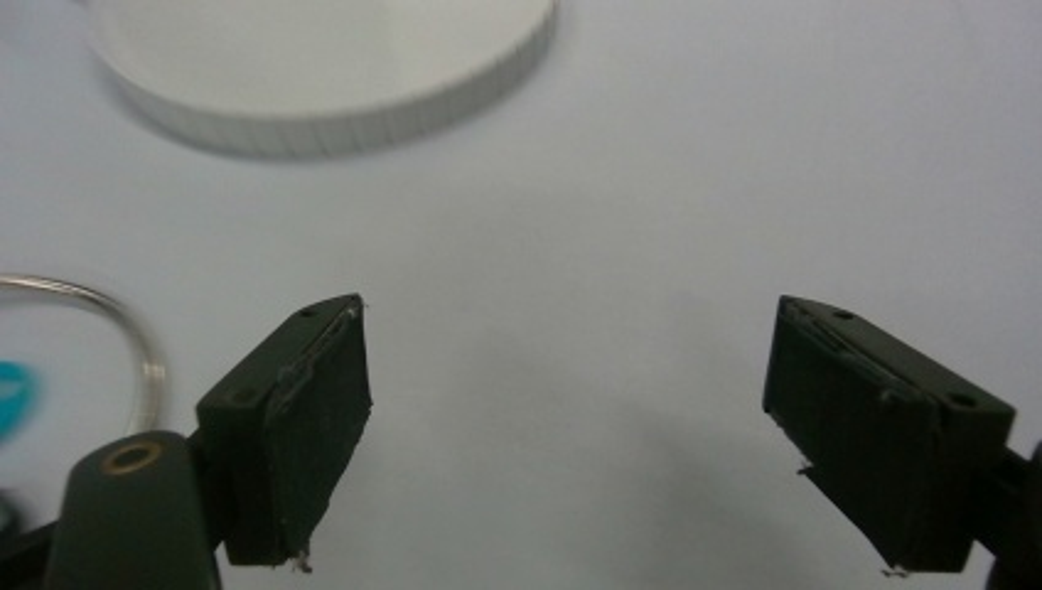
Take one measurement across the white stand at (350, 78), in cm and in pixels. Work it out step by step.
True span ~ 12.6 cm
Endpoints: (119, 78), (519, 78)
Apparent span = 519 - 119 = 400 px
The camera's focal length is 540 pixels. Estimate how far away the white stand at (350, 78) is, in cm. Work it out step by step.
Depth = focal length * true span / apparent span = 540 * 12.6 / 400 = 17.0 cm
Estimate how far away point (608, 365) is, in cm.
13.3
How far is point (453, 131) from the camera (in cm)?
17.4
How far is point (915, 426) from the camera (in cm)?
6.3
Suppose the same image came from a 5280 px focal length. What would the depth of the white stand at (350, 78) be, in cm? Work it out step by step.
Depth = focal length * true span / apparent span = 5280 * 12.6 / 400 = 166.3 cm
